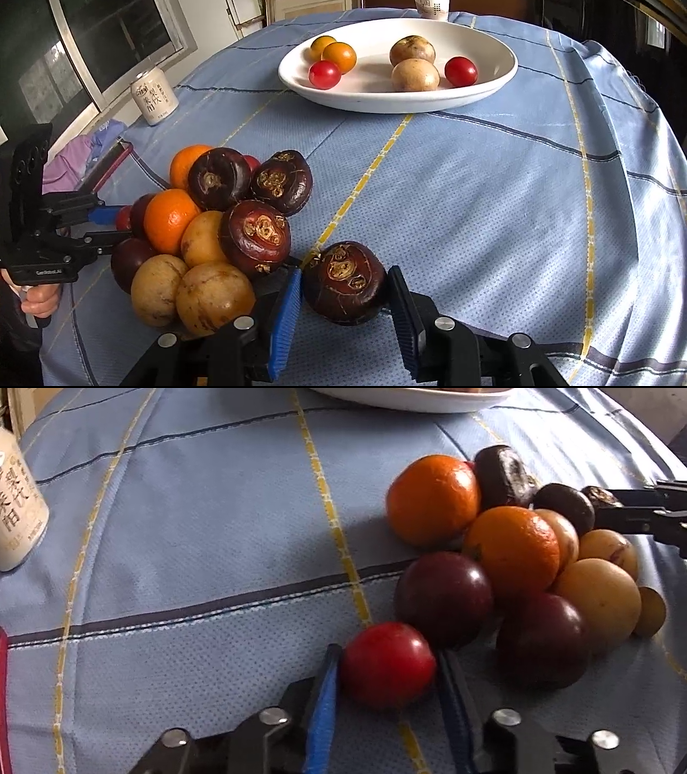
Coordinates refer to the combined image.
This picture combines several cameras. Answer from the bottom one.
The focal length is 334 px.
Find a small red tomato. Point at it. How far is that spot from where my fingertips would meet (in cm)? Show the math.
Where the fingertips would meet: pixel (388, 660), depth ≈ 13.1 cm
Small red tomato: pixel (387, 672), depth ≈ 10.2 cm
Ahead = object depth − fingertip depth = 10.2 − 13.1 = -2.9 cm
Right of the fingertips ≈ 0.0 cm
Down from the fingertips ≈ -0.3 cm
Distance = √(ahead² + right² + down²) = √((-2.9)² + 0.0² + (-0.3)²) = 2.9 cm
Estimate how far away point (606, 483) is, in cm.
25.8
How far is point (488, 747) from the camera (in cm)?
6.8
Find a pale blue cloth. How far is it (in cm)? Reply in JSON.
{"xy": [205, 498], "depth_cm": 17.3}
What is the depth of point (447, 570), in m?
0.123
